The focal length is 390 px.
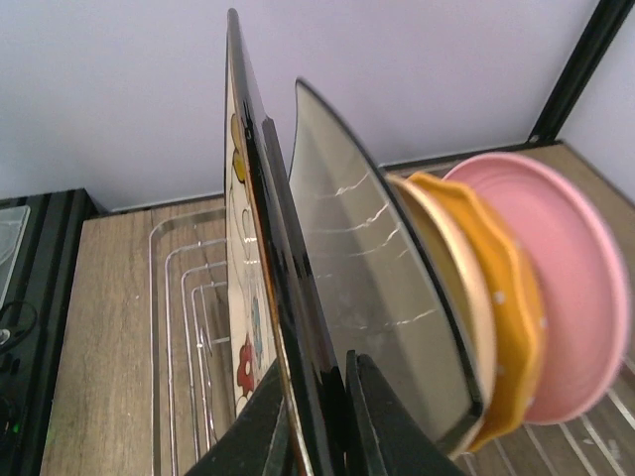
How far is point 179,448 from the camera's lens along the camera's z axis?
32.0 cm

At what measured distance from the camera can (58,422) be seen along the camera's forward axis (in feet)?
1.087

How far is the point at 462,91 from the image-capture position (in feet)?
1.835

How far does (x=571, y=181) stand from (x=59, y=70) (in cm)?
65.9

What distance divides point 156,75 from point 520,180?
0.391m

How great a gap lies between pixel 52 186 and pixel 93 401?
0.311 meters

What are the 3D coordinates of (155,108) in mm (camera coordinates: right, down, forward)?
(-192, -155, 462)

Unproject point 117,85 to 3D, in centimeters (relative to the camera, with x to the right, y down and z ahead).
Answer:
(-22.4, -17.2, 43.4)

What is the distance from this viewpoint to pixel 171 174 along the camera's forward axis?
1.758ft

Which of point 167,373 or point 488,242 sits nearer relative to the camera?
point 488,242

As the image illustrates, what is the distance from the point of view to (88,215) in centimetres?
51.3

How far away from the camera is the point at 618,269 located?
0.205m

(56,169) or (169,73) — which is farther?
(56,169)

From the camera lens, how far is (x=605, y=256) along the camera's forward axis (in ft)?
0.683

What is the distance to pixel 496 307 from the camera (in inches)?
8.93

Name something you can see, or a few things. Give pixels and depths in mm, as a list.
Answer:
- pink plate [571,298]: 247 mm
- orange dotted plate [501,308]: 222 mm

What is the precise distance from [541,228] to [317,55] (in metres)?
0.326

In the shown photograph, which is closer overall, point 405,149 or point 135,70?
point 135,70
